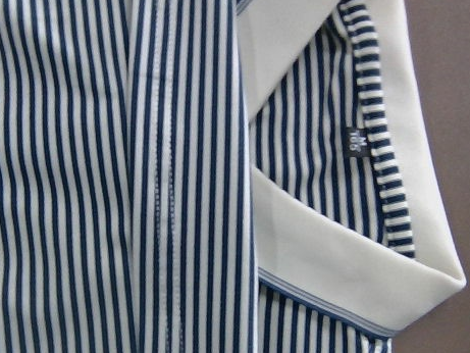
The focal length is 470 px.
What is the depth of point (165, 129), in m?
0.211
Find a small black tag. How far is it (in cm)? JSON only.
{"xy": [355, 141], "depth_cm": 23.0}
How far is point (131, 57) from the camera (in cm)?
21.9
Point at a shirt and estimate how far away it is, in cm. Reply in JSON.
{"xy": [149, 231], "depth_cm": 20.8}
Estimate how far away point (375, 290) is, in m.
0.222
